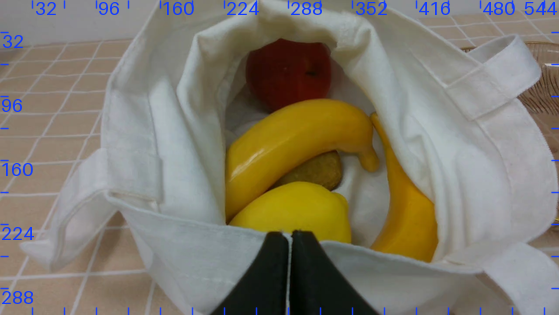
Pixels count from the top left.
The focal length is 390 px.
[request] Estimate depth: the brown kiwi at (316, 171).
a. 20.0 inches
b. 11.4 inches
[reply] b
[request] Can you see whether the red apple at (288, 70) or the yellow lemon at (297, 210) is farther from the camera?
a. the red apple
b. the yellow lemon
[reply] a
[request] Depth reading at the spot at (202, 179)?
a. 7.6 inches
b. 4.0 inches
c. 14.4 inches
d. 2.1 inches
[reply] a
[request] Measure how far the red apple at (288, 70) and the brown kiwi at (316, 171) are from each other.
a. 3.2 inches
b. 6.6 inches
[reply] a
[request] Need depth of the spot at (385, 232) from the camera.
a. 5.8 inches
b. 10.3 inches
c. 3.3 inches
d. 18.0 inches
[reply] b
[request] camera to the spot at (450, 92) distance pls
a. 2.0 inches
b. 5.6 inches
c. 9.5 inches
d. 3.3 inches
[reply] c
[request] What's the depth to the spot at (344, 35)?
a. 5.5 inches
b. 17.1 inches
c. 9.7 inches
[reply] c
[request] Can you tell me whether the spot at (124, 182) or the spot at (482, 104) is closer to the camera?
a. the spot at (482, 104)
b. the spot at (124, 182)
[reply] b
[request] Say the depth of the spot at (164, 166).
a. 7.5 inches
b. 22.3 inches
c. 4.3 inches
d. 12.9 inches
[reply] a
